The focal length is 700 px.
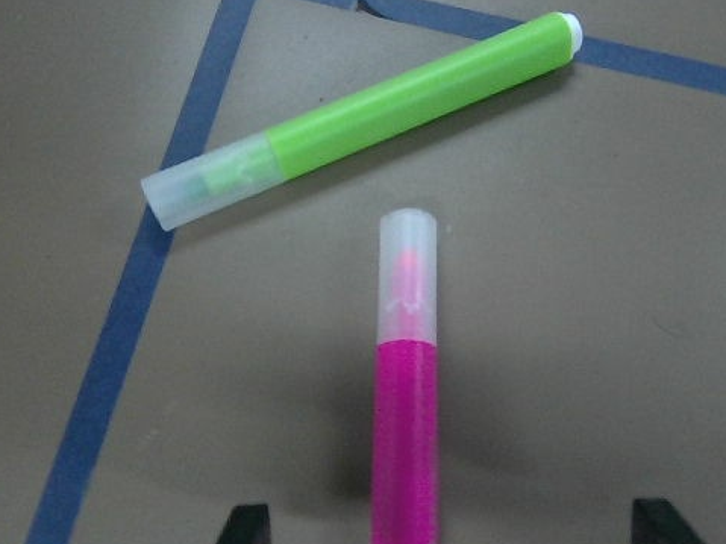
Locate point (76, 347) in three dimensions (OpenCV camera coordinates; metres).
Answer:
(-0.074, 0.020, 0.186)

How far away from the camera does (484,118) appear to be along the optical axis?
0.679 ft

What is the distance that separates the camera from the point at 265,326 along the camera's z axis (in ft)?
0.616

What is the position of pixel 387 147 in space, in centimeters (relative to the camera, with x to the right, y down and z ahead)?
(0.7, -3.6, 20.4)

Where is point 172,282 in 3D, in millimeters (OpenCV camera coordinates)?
(-51, 3, 191)

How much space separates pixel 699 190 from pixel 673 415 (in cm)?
6.7

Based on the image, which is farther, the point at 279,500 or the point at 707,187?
the point at 707,187

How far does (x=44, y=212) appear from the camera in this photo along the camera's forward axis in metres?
0.197

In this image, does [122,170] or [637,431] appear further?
[122,170]

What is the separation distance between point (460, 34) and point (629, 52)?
0.173 feet

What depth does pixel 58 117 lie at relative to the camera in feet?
0.677

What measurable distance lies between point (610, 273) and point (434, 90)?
2.78 inches

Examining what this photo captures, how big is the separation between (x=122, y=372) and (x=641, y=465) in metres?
0.135

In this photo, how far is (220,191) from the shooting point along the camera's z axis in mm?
190

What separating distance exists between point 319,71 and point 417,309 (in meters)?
0.082

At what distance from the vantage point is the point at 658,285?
0.627 feet

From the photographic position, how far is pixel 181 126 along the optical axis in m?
0.206

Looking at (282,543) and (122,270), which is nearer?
(282,543)

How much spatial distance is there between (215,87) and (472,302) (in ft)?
0.321

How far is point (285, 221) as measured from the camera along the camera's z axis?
7.75 inches

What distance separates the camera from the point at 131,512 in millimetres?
173
